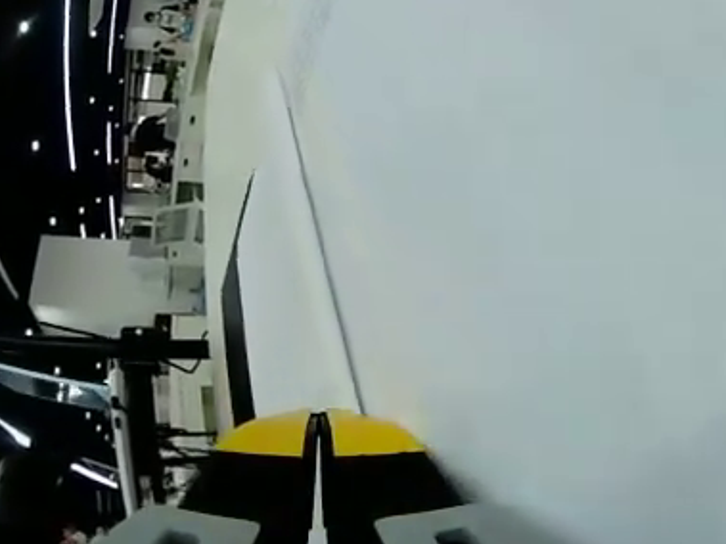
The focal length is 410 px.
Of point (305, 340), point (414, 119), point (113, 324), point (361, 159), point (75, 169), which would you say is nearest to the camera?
point (414, 119)

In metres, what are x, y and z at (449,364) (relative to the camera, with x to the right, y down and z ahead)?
(0.018, 0.020, 0.083)

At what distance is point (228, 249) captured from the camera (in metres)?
0.404

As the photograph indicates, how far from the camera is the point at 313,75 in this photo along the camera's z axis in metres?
0.159

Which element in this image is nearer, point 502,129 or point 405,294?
point 502,129

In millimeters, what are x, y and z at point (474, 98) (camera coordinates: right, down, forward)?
(24, -35, 75)

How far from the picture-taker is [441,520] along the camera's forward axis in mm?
60

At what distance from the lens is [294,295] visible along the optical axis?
0.613 feet

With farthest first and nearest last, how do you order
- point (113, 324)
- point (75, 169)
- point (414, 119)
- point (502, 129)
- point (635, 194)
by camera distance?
point (75, 169) > point (113, 324) > point (414, 119) > point (502, 129) > point (635, 194)

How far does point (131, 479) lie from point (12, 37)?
14.789 ft

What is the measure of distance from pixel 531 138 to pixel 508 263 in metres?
0.022

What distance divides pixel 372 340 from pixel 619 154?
8.2cm

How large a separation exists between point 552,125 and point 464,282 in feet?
0.115

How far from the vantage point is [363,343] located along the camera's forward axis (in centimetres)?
11.9

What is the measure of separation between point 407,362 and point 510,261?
0.040 meters

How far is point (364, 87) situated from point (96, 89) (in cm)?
610.7

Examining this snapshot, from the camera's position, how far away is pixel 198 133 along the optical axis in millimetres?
2344

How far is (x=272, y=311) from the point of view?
0.227m

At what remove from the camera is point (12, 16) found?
219.4 cm

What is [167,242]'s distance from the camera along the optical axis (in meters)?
3.116

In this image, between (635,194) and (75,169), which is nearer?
(635,194)

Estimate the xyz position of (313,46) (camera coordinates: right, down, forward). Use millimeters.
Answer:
(-20, -100, 159)

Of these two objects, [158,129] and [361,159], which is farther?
[158,129]
